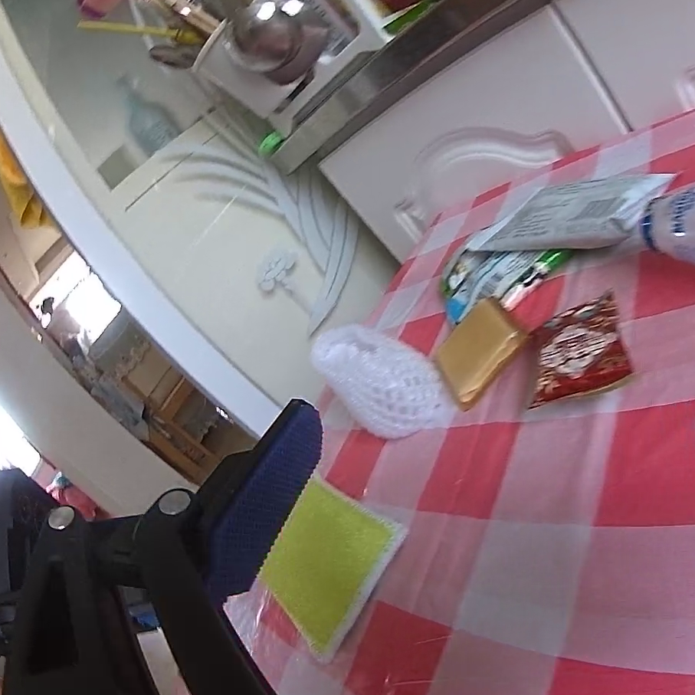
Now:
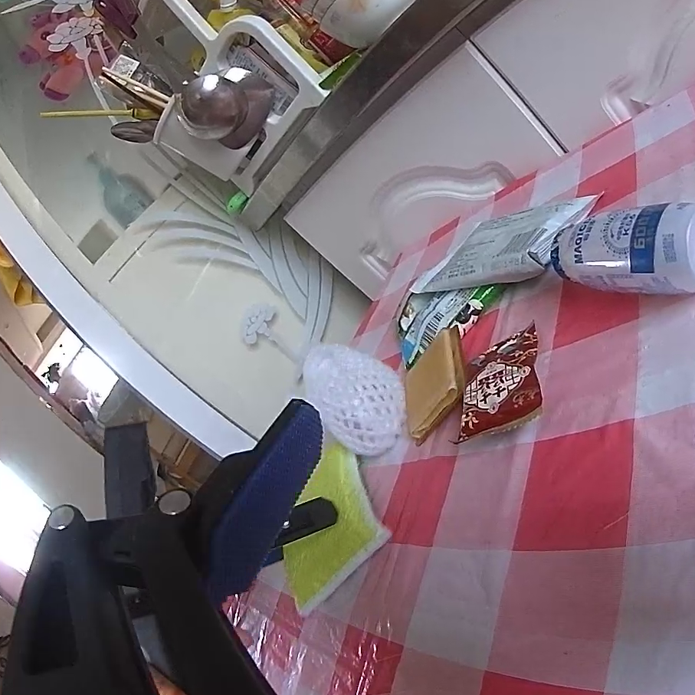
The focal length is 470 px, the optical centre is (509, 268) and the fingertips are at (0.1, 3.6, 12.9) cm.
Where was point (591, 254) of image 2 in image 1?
[693, 224]
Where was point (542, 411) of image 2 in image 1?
[628, 380]
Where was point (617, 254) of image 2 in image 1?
out of view
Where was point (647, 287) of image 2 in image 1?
out of view
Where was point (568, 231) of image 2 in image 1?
[662, 201]
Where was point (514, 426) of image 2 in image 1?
[597, 394]
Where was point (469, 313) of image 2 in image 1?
[533, 276]
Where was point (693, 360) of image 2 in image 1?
out of view
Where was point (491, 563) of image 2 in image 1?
[566, 537]
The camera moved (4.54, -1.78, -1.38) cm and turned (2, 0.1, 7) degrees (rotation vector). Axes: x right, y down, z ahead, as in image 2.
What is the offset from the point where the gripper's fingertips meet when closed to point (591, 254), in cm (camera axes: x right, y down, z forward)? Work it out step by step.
Same point in image 1: (693, 224)
Lens distortion: too large to triangulate
Depth ~ 22.9 cm
Right of the camera = (x - centre x) * depth / focal length = (591 - 509) * 22.9 / 470 = 4.0 cm
Down from the camera = (y - centre y) * depth / focal length = (254 - 268) * 22.9 / 470 = -0.7 cm
From the fingertips = (right, down, depth) - fingertips = (4.0, -0.7, 22.9) - (0.1, 3.6, 12.9) = (3.9, -4.3, 10.0) cm
Is that point where the fingertips would close? no
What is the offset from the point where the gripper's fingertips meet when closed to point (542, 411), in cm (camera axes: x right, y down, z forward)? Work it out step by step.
Same point in image 1: (628, 380)
Lens distortion: small
Without the rotation = (628, 380) rotated by (-2, -0.1, -7) degrees = (642, 382)
Shift in x = 642 - 542 = 100 px
Pixels from centre = 642 - 509 = 133 px
Depth = (focal length * move right - pixels from centre * move ahead) / shift = (470 * 4.54 - 133 * (-1.38)) / 100 = (2133.8 - (-183.54)) / 100 = 2317.34 / 100 = 23.2 cm
Right of the camera ~ 1.7 cm
Down from the camera ~ 7.3 cm
From the fingertips = (right, down, depth) - fingertips = (1.7, 7.3, 23.2) - (0.1, 3.6, 12.9) = (1.6, 3.7, 10.3) cm
Is that point where the fingertips would close? no
